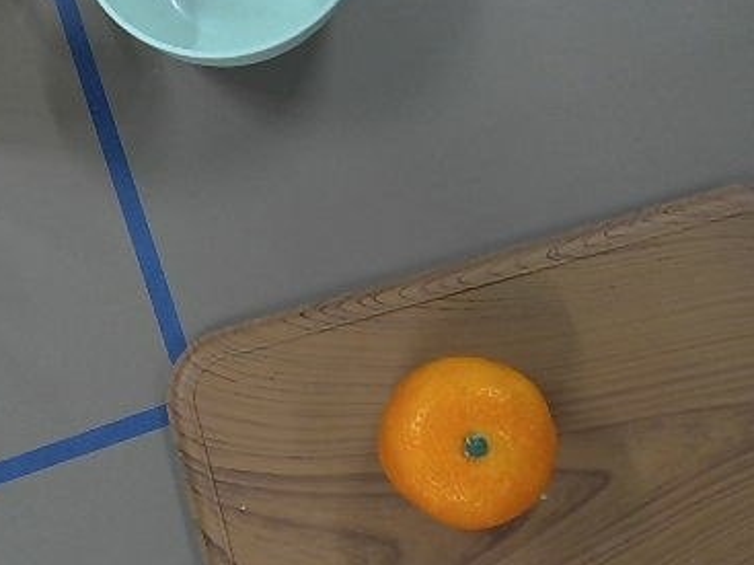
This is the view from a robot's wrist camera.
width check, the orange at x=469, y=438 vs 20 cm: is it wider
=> no
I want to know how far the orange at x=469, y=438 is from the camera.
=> around 371 mm
